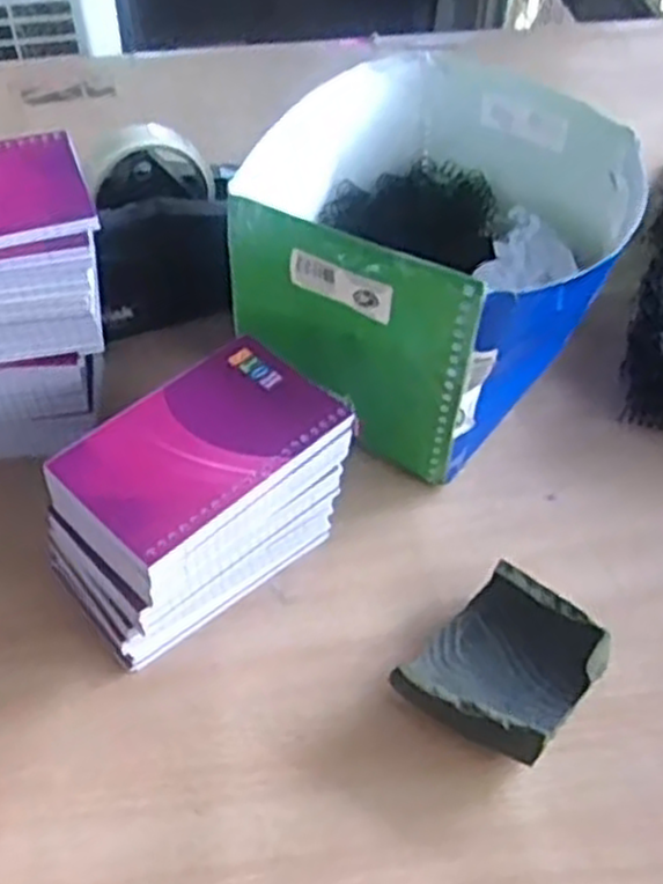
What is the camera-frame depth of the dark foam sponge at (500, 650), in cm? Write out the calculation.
Edges: (559, 594), (454, 731)
Physical size parallel to the image plane ≈ 8.4 cm
Size in the image = √((559 − 454)² + (731 − 594)²) = 173 px
Focal length ≈ 920 px
Depth = focal length × physical size / size in the image = 920 × 8.4 / 173 = 44.7 cm
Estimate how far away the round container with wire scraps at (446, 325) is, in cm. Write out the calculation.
Edges: (630, 128), (360, 443)
Physical size parallel to the image plane ≈ 26.1 cm
Size in the image = √((630 − 360)² + (443 − 128)²) = 415 px
Depth = focal length × physical size / size in the image = 920 × 26.1 / 415 = 57.9 cm
